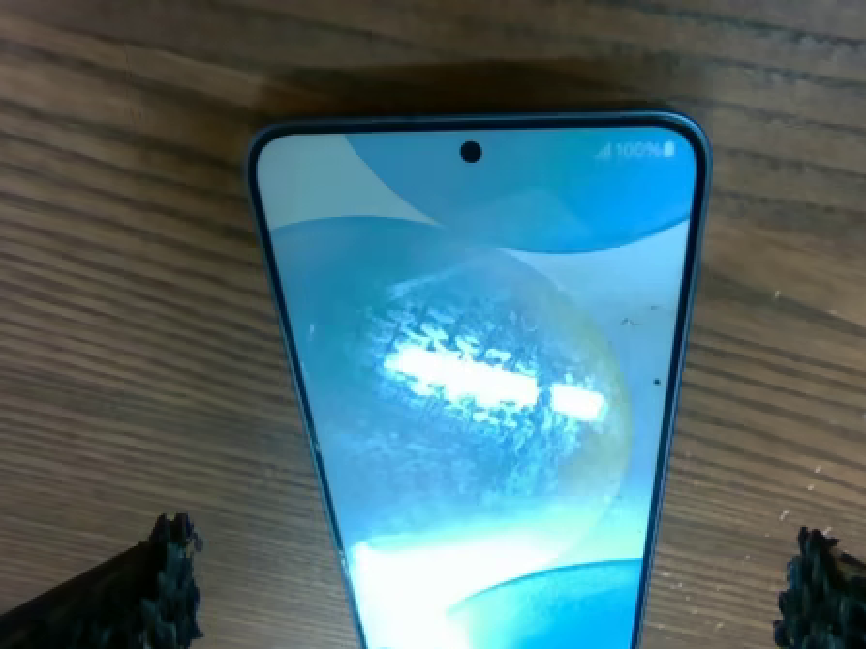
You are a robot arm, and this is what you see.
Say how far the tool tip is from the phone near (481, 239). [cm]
about 5.3 cm
